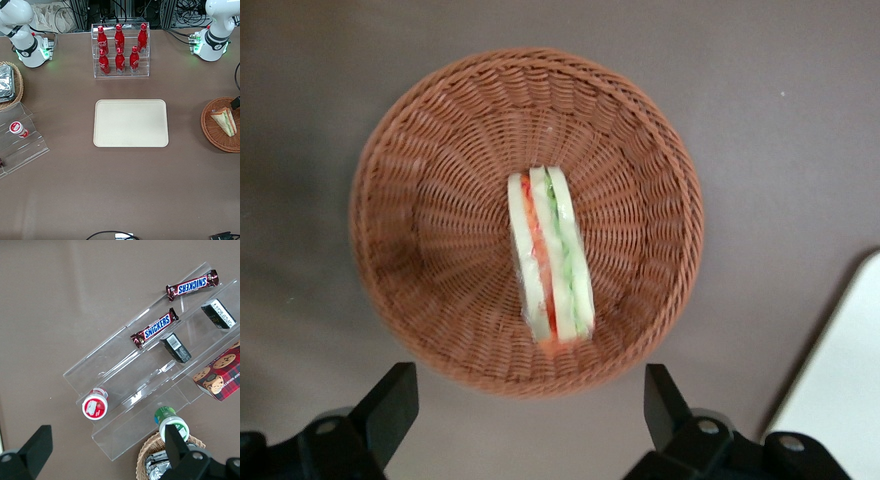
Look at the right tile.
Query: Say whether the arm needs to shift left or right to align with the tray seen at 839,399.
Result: Going by the photo, right.
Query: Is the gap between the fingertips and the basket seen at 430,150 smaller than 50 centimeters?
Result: yep
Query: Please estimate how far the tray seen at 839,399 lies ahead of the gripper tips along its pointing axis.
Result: Something like 0.208 meters.
